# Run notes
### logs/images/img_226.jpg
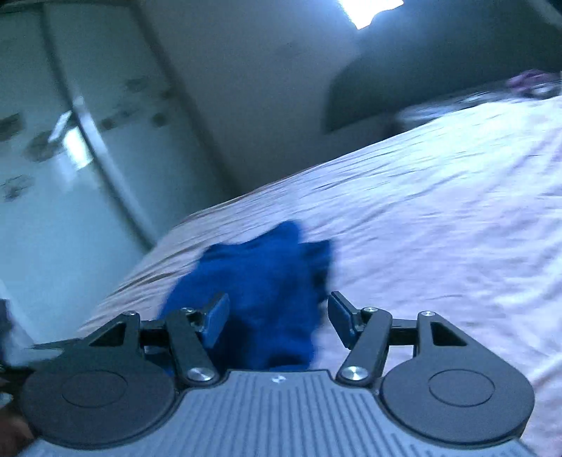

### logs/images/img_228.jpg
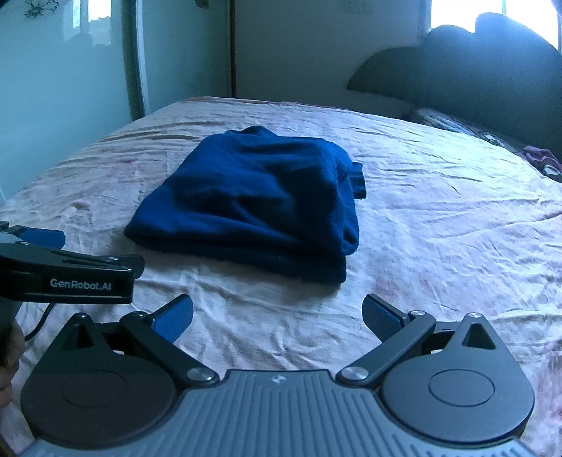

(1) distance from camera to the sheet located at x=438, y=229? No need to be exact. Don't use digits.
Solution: Twenty-six centimetres.
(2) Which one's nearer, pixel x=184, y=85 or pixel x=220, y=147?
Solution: Pixel x=220, y=147.
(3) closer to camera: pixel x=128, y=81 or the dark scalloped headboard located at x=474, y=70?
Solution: Pixel x=128, y=81.
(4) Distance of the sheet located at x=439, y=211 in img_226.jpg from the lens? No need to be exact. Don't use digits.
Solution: Twenty-eight centimetres.
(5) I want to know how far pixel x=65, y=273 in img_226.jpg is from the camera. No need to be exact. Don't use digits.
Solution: Seventy-five centimetres.
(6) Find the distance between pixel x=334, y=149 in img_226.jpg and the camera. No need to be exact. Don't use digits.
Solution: One hundred forty-nine centimetres.
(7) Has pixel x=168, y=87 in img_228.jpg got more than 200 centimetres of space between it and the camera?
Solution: No.
